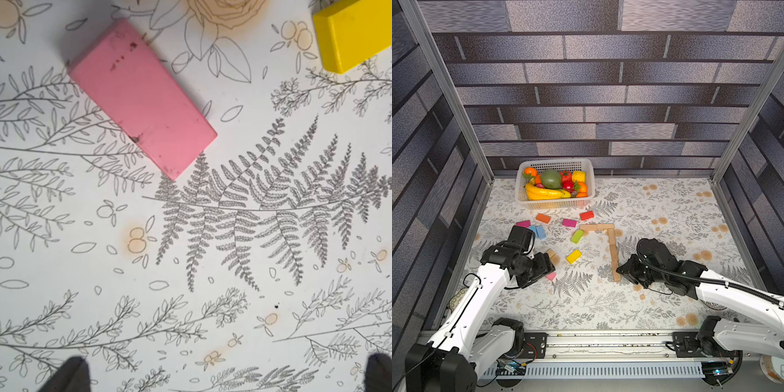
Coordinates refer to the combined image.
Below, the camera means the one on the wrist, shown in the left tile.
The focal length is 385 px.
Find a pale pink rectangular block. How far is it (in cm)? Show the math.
Location: (141, 98)
Endpoints: (94, 44), (201, 153)
Size in pixels = sqrt((201 - 94)^2 + (153 - 44)^2) = 153 px
Actual size ≈ 6.0 cm
Distance from the camera = focal length * actual size / size in pixels = 385 * 6.0 / 153 = 15.1 cm
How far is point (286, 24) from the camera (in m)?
0.184
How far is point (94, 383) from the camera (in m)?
0.206
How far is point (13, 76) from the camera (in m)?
0.146
